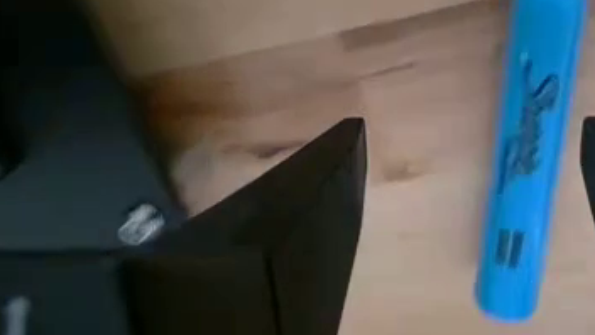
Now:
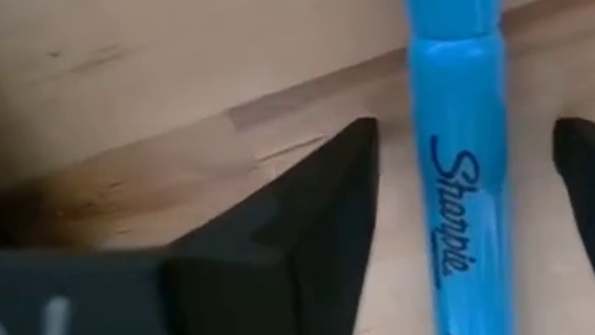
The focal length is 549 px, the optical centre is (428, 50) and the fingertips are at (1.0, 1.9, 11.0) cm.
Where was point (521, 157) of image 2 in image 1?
[581, 92]
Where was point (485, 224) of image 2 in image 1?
[555, 132]
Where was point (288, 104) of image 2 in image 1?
[392, 32]
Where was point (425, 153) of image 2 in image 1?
[516, 75]
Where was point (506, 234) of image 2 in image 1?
[562, 148]
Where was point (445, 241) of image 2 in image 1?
[519, 147]
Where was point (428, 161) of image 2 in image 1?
[518, 82]
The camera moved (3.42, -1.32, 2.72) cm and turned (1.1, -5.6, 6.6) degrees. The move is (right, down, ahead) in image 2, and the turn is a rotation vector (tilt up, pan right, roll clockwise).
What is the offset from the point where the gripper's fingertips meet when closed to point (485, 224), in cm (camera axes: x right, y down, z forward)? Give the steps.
In image 1: (555, 132)
Lens distortion: small
Without the rotation = (555, 132) rotated by (-1.1, 5.6, -6.6) degrees = (623, 127)
Disparity in x = 623 - 485 = 138 px
Pixels from centre = 623 - 428 = 195 px
Depth = (focal length * move right - pixels from centre * move ahead) / disparity = (549 * 3.42 - 195 * 2.72) / 138 = (1877.58 - 530.4) / 138 = 1347.18 / 138 = 9.8 cm
Right of the camera = (x - centre x) * depth / focal length = (485 - 428) * 9.8 / 549 = 1.0 cm
Down from the camera = (y - centre y) * depth / focal length = (224 - 50) * 9.8 / 549 = 3.1 cm
Offset = (right, down, depth) - fingertips = (1.0, 3.1, 9.8) - (1.0, 1.9, 11.0) = (0.0, 1.2, -1.2) cm
Would the fingertips close on that exact spot? yes
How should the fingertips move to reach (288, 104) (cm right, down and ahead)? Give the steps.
In image 1: (392, 32)
Lens distortion: small
Without the rotation = (392, 32) rotated by (-1.1, 5.6, -6.6) degrees = (444, 44)
Disparity in x = 444 - 288 = 156 px
Pixels from centre = 444 - 428 = 16 px
Depth = (focal length * move right - pixels from centre * move ahead) / disparity = (549 * 3.42 - 16 * 2.72) / 156 = (1877.58 - 43.52) / 156 = 1834.06 / 156 = 11.8 cm
Right of the camera = (x - centre x) * depth / focal length = (288 - 428) * 11.8 / 549 = -3.0 cm
Down from the camera = (y - centre y) * depth / focal length = (104 - 50) * 11.8 / 549 = 1.2 cm
Offset = (right, down, depth) - fingertips = (-3.0, 1.2, 11.8) - (1.0, 1.9, 11.0) = (-4.0, -0.7, 0.8) cm
Would the fingertips close on that exact spot? maybe
